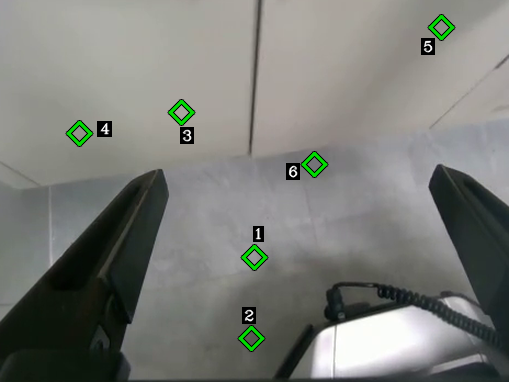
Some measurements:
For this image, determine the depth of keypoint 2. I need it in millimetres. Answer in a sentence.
Keypoint 2 appears at a camera distance of 698 mm.
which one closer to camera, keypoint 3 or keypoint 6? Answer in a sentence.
When keypoint 3 and keypoint 6 are compared by distance to the camera, the closer is keypoint 3.
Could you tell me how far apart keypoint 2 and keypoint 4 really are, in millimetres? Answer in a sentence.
Measured in 3D, the distance from keypoint 2 to keypoint 4 is 482 mm.
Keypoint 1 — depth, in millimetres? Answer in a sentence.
The distance from the camera to keypoint 1 is 737 mm.
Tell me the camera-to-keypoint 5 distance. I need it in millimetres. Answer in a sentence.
The range from the camera to keypoint 5 is 416 mm.
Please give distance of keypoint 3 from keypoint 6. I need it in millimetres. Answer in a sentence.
distance from keypoint 3 to keypoint 6 is roughly 388 mm
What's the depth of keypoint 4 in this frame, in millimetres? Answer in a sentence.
Keypoint 4 appears at a camera distance of 485 mm.
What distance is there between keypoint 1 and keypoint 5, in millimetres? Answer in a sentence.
Measured point to point, keypoint 1 and keypoint 5 are 516 mm apart.
